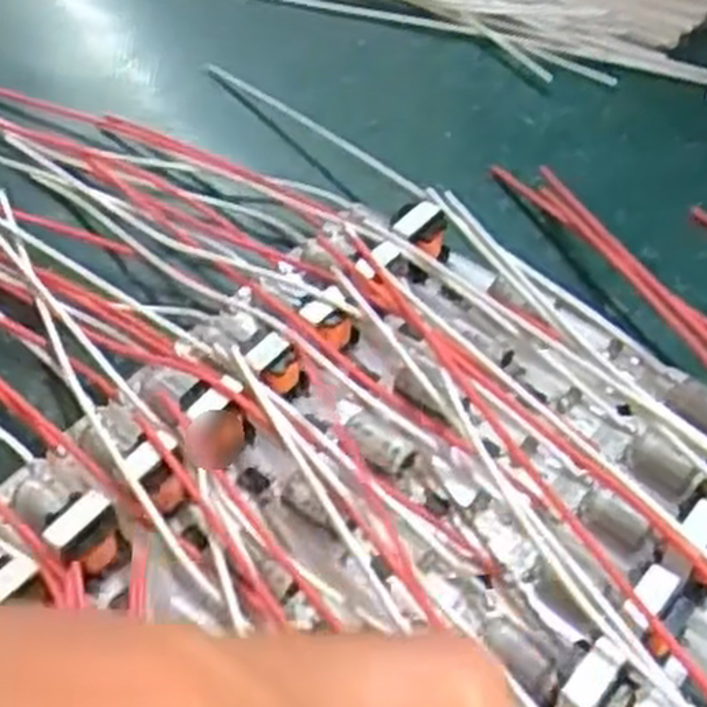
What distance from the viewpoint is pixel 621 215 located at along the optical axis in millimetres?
233

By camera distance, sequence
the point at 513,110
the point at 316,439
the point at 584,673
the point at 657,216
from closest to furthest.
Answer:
the point at 584,673
the point at 316,439
the point at 657,216
the point at 513,110

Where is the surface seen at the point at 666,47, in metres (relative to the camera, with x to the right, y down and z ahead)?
(0.077, -0.076, 0.267)

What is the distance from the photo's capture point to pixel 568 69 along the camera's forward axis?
26.5 cm

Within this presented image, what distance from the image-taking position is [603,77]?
26.1 centimetres

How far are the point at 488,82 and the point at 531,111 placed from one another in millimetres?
15

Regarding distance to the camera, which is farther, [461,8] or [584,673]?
[461,8]

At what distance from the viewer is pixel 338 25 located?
0.287 metres

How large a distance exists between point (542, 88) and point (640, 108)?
0.024m

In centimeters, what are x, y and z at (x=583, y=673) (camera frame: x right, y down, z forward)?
(3.2, 4.4, 15.6)

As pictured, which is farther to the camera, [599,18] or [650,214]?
[599,18]

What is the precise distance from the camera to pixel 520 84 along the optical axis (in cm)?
26.3

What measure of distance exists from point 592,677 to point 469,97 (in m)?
0.152

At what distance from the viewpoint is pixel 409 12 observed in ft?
0.930

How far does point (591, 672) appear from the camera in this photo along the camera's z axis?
0.157 meters

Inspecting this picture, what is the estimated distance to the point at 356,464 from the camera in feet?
0.609

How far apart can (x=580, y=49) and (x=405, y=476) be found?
13.4 centimetres

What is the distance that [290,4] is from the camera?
0.291m

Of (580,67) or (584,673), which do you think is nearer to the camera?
(584,673)

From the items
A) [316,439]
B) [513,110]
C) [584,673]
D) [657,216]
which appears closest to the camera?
[584,673]

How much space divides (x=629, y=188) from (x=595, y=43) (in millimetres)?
51

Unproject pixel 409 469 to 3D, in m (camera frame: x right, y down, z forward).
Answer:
(0.010, 0.020, 0.189)

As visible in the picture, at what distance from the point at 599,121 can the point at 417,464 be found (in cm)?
10.7
